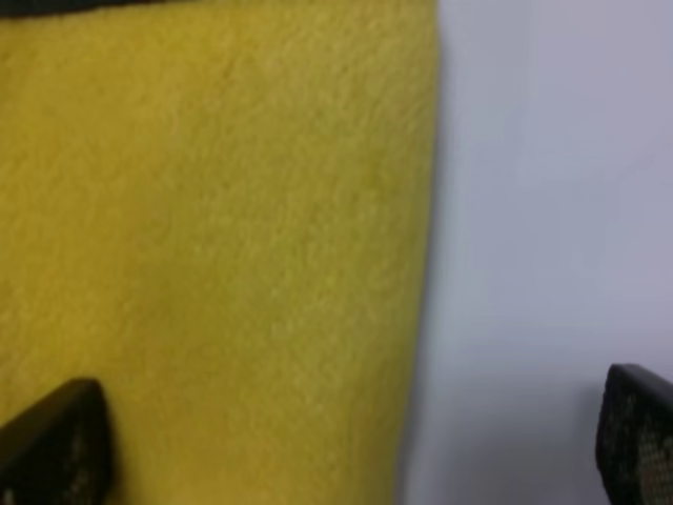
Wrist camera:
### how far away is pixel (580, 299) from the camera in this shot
0.142m

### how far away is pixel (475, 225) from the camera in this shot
0.137m

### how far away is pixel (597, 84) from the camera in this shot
0.134m

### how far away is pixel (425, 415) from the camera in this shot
0.142m

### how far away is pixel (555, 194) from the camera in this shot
0.138m

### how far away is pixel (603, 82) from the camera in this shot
0.134m

